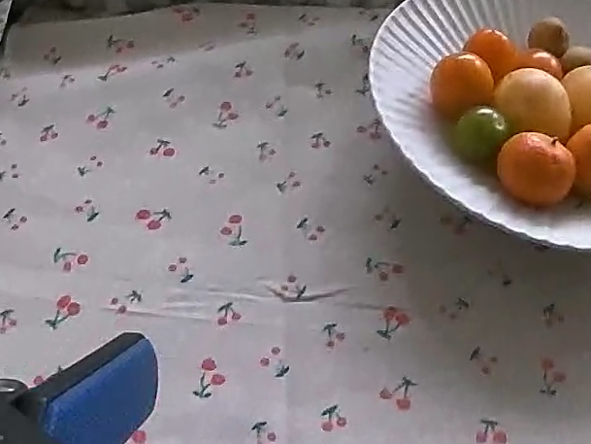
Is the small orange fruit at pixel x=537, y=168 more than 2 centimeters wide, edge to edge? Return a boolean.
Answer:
true
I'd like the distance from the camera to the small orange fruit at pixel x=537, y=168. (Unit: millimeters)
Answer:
335 millimeters
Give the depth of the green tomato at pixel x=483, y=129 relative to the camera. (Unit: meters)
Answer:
0.353 meters
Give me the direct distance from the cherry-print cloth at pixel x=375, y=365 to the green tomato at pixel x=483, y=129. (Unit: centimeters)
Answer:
12.5 centimeters
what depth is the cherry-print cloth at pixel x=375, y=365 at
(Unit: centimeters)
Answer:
31.3 centimeters
